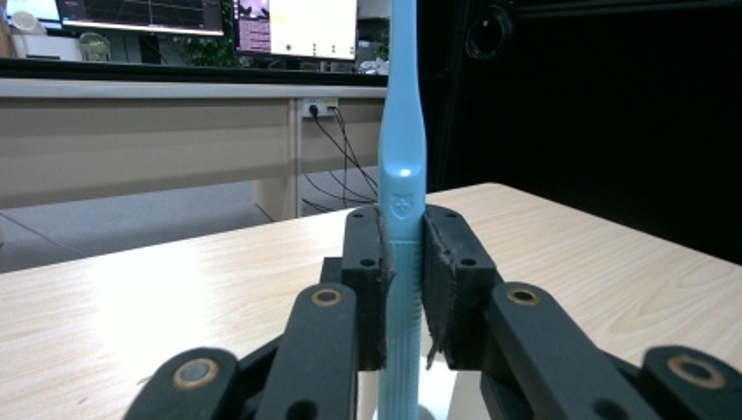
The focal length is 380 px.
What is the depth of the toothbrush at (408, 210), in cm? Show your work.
Actual size ≈ 1.1 cm
Opposite edges: (382, 210), (424, 210)
Size in the image = 424 − 382 = 42 px
Distance = focal length × actual size ÷ size in the image = 380 × 1.1 ÷ 42 = 10.0 cm
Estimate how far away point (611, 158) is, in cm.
102.8
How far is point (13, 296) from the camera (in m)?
0.312
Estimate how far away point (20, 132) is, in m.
1.116
